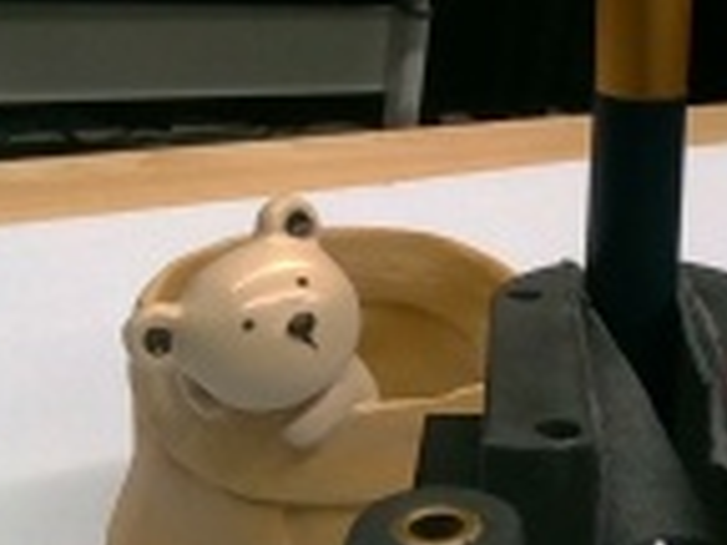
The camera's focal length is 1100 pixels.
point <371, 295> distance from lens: 9in.
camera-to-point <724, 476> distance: 3in.
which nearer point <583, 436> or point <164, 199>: Point <583, 436>.
